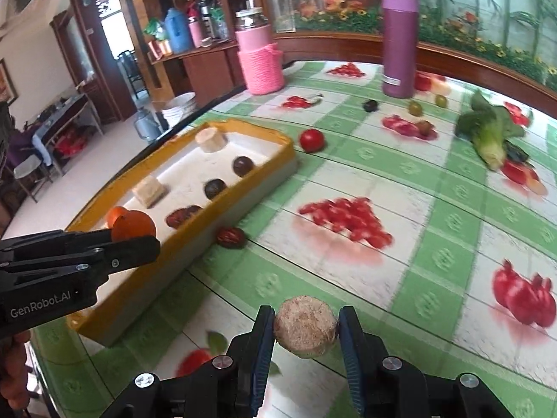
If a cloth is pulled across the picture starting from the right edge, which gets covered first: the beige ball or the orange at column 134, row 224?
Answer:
The beige ball
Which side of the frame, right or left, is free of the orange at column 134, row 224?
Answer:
Right
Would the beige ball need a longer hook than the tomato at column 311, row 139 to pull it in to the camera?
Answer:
No
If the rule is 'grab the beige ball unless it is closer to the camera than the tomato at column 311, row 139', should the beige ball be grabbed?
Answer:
No
